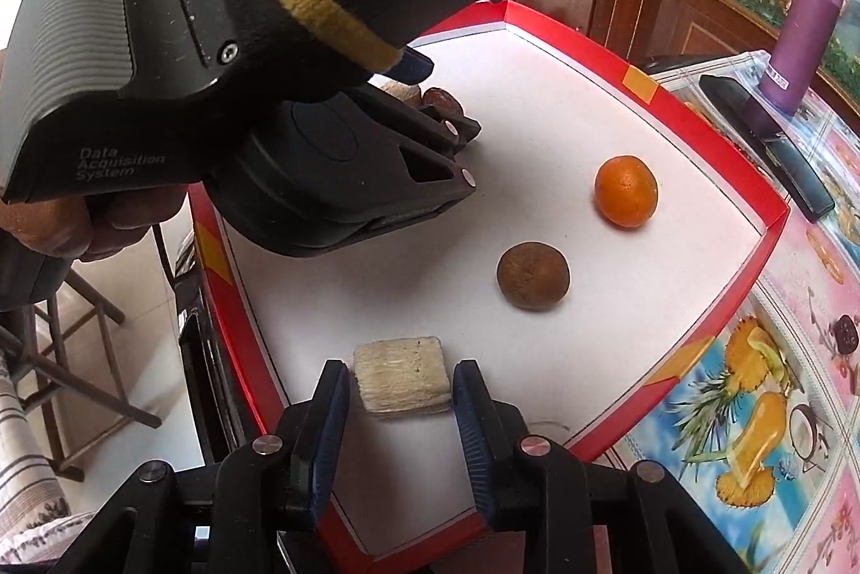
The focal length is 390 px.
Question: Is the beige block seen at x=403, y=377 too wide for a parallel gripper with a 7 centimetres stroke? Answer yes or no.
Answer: No

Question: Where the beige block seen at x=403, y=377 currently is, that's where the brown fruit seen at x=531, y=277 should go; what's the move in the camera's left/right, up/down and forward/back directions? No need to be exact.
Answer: 4 centimetres to the left, 3 centimetres down and 1 centimetre back

